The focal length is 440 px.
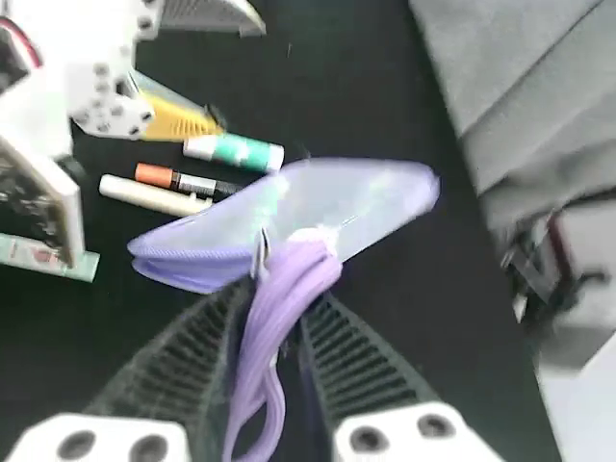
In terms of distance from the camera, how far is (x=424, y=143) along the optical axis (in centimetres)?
48.3

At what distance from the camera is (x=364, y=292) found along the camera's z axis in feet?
1.340

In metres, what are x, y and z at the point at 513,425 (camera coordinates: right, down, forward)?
(0.222, 0.210, 0.460)

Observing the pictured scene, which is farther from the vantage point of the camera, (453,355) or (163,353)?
(453,355)

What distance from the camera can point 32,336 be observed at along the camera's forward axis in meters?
0.283

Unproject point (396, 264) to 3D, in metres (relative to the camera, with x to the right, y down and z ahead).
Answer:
(0.093, 0.038, 0.433)

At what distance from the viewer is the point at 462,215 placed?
48.9 cm

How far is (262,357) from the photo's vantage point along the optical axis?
0.374 feet

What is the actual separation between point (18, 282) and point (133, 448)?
0.875ft

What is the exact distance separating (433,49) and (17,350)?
1.596 ft

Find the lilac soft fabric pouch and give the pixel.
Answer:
(299,208)

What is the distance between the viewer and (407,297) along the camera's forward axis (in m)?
0.431

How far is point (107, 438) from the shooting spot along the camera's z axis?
2.83 inches

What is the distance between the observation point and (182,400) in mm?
86

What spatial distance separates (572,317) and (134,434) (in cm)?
170.9

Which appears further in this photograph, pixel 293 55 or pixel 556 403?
pixel 556 403

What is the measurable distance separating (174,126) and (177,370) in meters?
0.178

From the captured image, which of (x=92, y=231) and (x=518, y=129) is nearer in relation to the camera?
(x=92, y=231)
